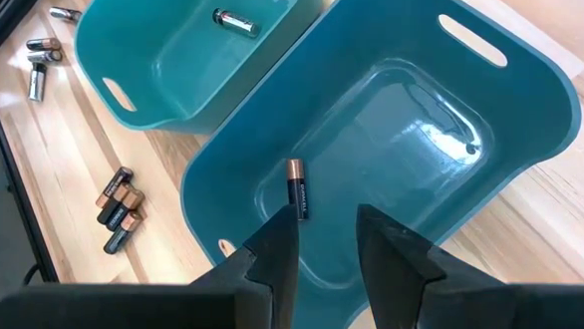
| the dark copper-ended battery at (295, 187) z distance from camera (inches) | 10.2 |
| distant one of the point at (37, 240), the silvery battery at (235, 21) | point at (37, 240) |
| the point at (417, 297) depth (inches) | 2.4 |
